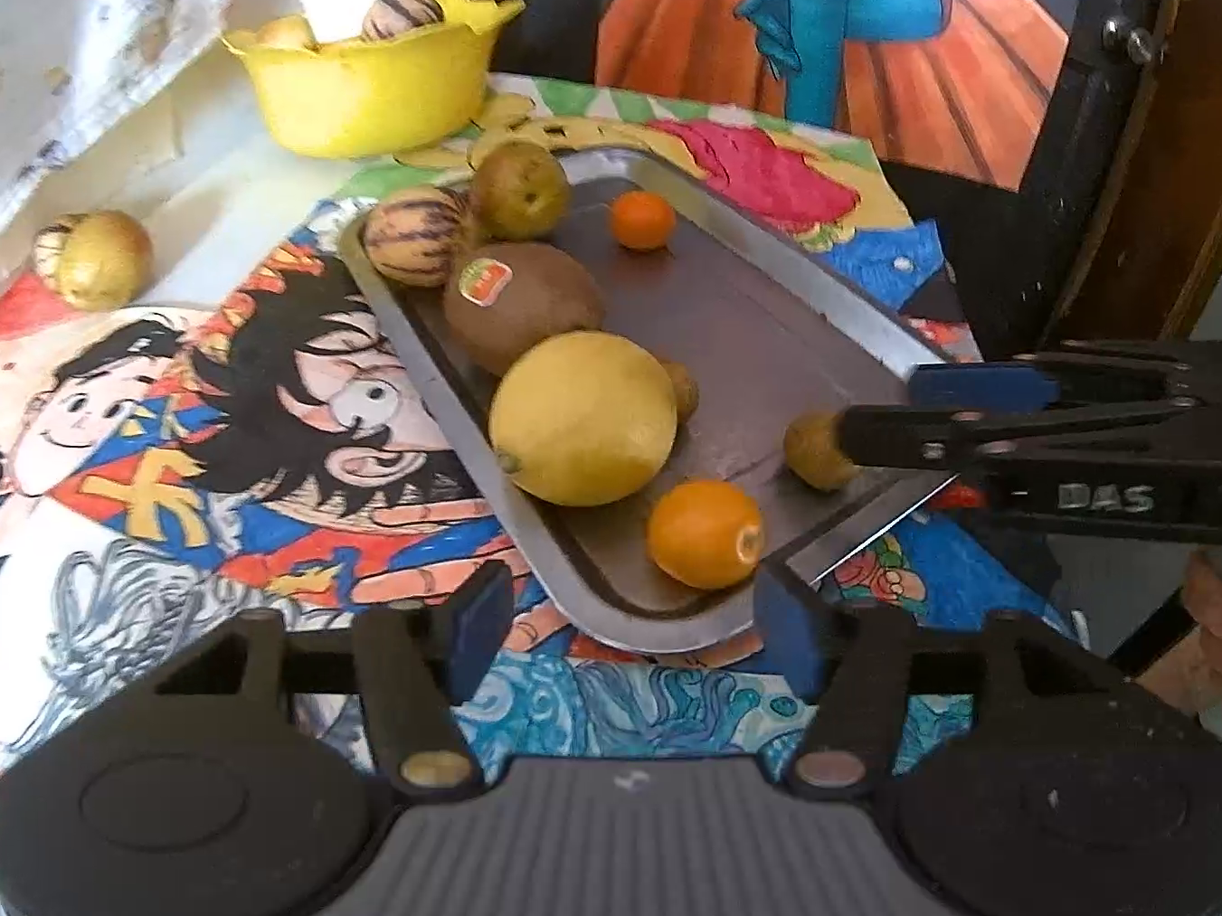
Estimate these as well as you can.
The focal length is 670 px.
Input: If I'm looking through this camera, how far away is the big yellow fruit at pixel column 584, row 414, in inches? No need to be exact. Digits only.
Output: 8
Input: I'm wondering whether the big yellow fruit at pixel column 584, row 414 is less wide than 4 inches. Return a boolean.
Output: true
